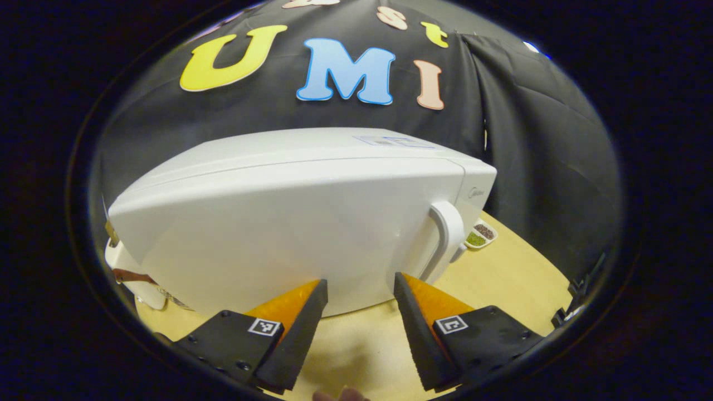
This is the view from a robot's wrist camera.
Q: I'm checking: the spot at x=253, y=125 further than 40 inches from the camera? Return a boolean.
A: False
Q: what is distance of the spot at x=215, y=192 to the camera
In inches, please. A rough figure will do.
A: 3 inches.
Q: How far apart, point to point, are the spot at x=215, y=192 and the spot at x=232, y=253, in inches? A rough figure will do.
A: 2 inches.
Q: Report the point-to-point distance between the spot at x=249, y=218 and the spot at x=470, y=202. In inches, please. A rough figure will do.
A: 8 inches.
